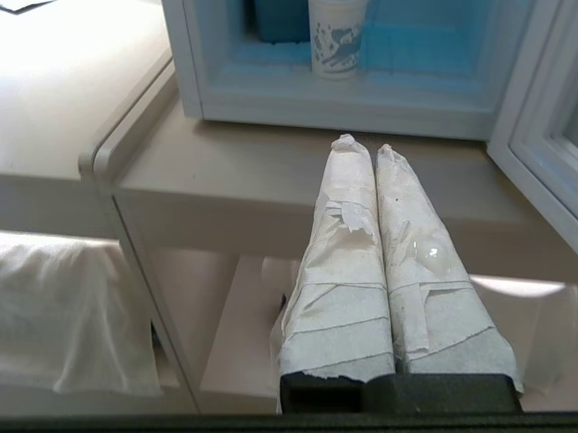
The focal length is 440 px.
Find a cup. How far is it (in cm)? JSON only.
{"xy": [338, 26], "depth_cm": 46.6}
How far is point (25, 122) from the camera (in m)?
0.518
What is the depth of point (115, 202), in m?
0.471
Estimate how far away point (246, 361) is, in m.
0.840
